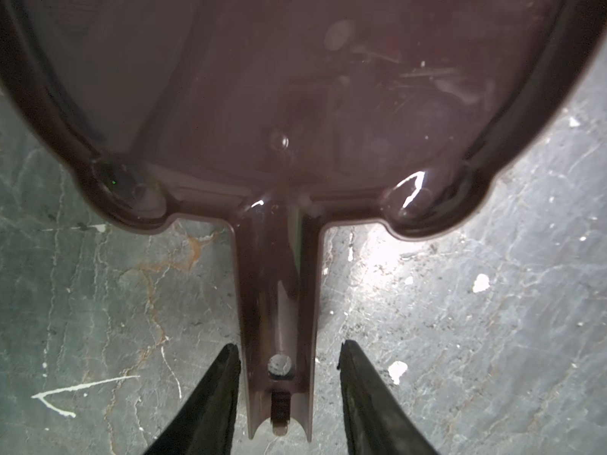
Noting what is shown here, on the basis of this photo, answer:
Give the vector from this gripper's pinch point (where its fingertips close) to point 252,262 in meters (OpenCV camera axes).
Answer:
(-0.014, -0.034, 0.006)

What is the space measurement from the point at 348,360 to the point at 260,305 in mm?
41

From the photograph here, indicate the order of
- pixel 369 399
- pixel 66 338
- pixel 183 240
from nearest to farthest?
1. pixel 369 399
2. pixel 183 240
3. pixel 66 338

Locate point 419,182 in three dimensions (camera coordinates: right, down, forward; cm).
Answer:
(3.9, -1.5, 8.9)

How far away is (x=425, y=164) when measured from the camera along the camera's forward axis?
8.8 centimetres

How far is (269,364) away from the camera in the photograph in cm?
12.1

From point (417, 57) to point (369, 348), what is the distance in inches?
4.21

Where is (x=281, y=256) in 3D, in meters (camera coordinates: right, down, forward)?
(-0.009, 0.011, 0.102)

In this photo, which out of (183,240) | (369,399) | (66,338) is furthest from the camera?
(66,338)

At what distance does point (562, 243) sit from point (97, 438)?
24.7 centimetres

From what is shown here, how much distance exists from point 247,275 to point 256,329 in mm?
26

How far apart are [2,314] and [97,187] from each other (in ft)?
0.32

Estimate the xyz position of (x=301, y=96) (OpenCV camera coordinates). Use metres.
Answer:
(-0.001, -0.040, 0.082)

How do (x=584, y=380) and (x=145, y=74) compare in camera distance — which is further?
(x=584, y=380)

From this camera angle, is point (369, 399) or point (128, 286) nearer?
point (369, 399)

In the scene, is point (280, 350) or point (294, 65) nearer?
point (294, 65)

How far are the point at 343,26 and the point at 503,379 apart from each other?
15.1 cm

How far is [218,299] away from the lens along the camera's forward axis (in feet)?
0.36

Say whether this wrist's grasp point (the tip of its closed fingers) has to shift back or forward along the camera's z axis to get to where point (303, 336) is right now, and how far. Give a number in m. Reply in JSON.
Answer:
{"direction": "forward", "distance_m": 0.019}

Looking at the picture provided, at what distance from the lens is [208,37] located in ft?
0.25

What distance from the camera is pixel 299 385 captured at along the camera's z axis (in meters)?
0.12

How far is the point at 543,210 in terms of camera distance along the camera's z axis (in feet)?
0.31

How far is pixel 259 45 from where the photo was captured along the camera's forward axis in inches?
3.02

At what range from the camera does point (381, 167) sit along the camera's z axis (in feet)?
0.29

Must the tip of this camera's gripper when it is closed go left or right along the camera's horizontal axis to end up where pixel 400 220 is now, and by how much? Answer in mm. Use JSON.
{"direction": "right", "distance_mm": 39}

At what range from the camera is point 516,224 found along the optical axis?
9.6cm

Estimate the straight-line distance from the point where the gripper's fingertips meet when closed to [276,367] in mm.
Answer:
31
